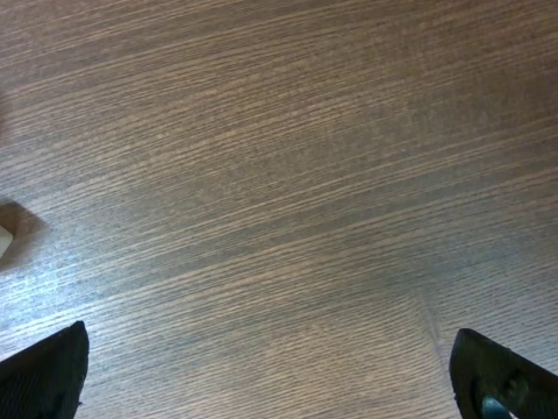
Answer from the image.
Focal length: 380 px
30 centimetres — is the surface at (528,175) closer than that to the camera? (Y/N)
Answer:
Y
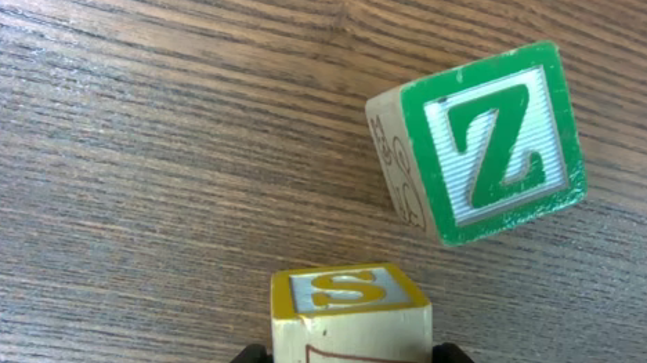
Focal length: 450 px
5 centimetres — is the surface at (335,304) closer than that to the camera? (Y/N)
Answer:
N
